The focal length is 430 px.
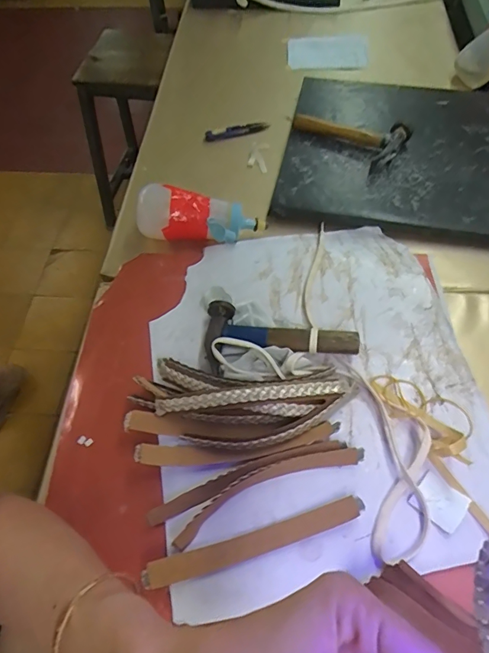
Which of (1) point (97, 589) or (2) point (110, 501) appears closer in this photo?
(1) point (97, 589)

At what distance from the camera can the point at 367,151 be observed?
592 millimetres

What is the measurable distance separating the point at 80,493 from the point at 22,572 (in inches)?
6.13

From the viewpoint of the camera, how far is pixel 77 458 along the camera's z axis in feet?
1.359

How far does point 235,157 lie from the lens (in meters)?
0.653

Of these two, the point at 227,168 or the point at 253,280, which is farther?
the point at 227,168

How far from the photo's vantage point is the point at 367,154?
1.937 ft

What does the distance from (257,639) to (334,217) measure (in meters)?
0.479

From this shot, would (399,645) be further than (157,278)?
No

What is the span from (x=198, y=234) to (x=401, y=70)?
50.0 centimetres

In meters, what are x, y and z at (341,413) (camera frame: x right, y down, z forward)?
(0.095, 0.086, 0.422)

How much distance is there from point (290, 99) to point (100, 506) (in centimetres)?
64.2

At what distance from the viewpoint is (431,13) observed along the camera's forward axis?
2.663ft

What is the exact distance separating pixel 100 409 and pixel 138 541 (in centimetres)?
12.9

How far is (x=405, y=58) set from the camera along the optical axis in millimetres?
748

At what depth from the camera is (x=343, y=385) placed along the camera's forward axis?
1.376 feet

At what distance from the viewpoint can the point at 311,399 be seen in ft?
1.336

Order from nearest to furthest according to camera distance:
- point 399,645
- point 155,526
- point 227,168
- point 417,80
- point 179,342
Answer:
1. point 399,645
2. point 155,526
3. point 179,342
4. point 227,168
5. point 417,80

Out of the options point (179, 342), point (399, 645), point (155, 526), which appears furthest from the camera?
point (179, 342)

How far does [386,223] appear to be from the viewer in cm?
54.6

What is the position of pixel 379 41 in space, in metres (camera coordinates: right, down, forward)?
(0.247, -0.522, 0.787)

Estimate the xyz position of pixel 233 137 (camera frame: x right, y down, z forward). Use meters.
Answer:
(-0.017, -0.295, 0.670)

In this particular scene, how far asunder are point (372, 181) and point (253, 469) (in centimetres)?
40.2
